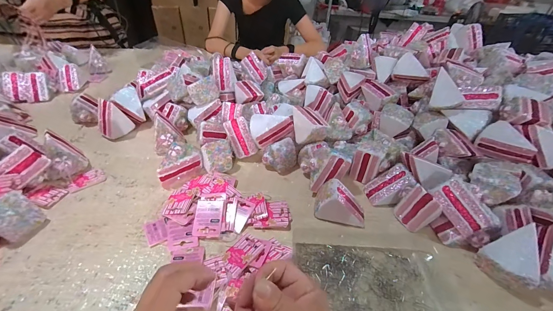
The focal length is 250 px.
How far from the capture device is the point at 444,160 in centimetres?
54.6

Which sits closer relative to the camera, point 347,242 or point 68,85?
point 347,242

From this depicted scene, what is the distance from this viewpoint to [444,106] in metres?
0.579

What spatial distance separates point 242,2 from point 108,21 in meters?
0.654

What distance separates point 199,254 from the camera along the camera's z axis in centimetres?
39.7

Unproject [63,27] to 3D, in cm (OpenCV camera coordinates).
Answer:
(-90.1, -54.3, 106.7)

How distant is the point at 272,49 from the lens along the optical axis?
1.135m

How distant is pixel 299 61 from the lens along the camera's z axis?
0.852m

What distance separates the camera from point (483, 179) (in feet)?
1.471

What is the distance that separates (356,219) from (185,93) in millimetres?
507

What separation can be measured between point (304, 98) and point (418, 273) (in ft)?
1.729

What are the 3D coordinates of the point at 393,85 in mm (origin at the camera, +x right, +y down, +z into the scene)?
(337, -202, 726)

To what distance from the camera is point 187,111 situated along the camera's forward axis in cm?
65.4

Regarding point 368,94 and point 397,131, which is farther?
point 368,94

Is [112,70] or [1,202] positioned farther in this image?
[112,70]

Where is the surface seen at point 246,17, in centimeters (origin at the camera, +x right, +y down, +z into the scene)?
(-16.3, -76.4, 139.1)

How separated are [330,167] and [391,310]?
0.240 metres

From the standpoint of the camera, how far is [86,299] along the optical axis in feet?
1.128

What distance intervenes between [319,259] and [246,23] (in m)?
1.379

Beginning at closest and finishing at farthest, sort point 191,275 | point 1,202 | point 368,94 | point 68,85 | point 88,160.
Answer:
point 191,275, point 1,202, point 88,160, point 368,94, point 68,85

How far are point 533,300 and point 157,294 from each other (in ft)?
1.769

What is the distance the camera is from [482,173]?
454 mm

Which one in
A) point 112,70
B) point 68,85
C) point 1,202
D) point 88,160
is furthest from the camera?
point 112,70
